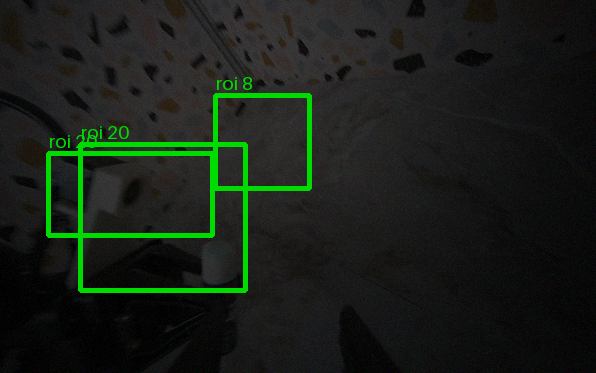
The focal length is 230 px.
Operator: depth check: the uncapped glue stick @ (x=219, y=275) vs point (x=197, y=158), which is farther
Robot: point (x=197, y=158)
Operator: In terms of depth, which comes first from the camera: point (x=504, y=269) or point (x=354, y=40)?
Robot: point (x=504, y=269)
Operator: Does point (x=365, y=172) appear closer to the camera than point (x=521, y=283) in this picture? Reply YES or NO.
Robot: NO
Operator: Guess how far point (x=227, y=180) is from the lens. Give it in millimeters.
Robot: 570 millimeters
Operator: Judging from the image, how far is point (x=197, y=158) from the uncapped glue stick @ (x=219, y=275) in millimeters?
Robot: 680 millimeters
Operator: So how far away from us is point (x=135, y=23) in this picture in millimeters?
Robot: 573 millimeters
